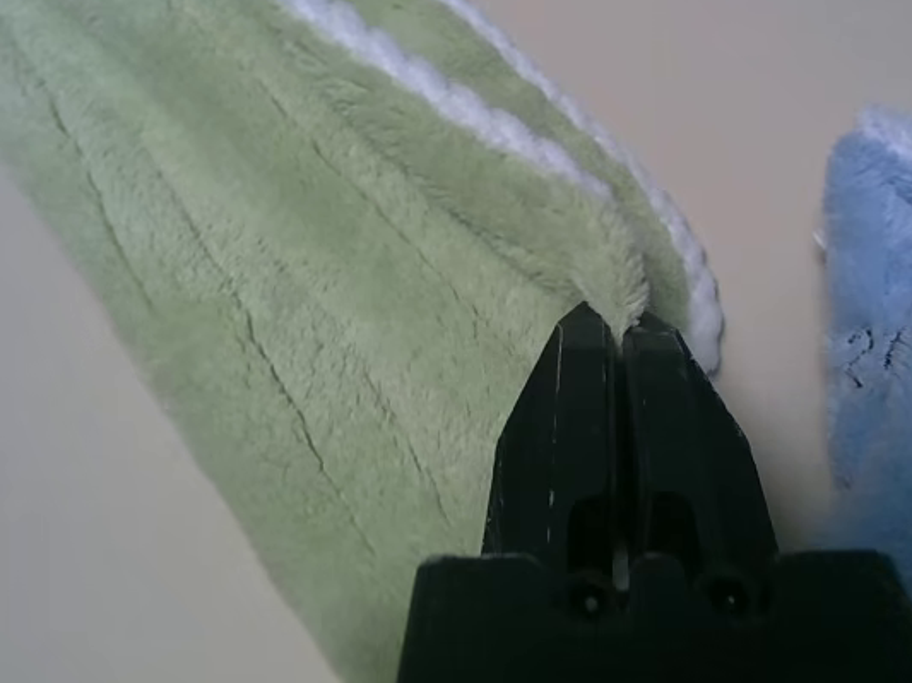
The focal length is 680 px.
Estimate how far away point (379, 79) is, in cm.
16.1
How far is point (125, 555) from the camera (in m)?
0.134
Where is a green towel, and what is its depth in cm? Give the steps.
Position in the image: (332, 211)
Edge pixels: (115, 324), (526, 59)
Size in pixels = √((526 - 115)² + (324 - 59)²) = 489 px
Physical size ≈ 11.2 cm
Distance = focal length · physical size / size in pixels = 680 · 11.2 / 489 = 15.6 cm
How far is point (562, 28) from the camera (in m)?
0.192
